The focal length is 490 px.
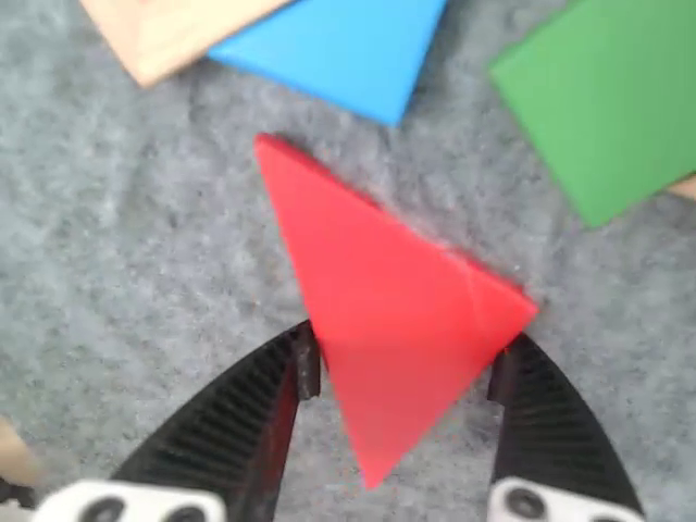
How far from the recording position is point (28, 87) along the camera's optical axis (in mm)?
101

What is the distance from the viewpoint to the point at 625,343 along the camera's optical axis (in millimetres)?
120

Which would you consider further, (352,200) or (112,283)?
(112,283)

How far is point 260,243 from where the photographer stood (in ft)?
0.377

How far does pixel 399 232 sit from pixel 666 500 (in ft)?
0.403

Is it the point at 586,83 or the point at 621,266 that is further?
the point at 621,266

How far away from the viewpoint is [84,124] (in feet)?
0.342

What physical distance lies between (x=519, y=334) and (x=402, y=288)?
31 millimetres

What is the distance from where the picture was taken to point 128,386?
0.461ft

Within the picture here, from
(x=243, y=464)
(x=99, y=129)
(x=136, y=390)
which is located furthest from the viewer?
(x=136, y=390)

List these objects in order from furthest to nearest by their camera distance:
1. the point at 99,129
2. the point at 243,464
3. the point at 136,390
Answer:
the point at 136,390 > the point at 99,129 > the point at 243,464

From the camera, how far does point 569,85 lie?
8.3 cm

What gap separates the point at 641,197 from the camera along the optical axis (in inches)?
3.60

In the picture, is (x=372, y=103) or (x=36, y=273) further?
(x=36, y=273)

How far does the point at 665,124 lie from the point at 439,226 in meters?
0.044

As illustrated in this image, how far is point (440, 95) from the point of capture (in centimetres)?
9.5

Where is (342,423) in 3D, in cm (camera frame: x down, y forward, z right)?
(4.8, 14.1, 0.0)

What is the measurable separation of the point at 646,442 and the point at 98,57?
6.42 inches

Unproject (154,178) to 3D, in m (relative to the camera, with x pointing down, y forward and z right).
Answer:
(-0.017, 0.109, -0.041)

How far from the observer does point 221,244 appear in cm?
11.6

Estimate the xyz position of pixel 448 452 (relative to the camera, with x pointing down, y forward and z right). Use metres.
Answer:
(0.057, 0.142, 0.031)

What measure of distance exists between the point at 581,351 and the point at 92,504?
10.8cm

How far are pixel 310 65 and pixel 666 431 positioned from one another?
13.1 centimetres
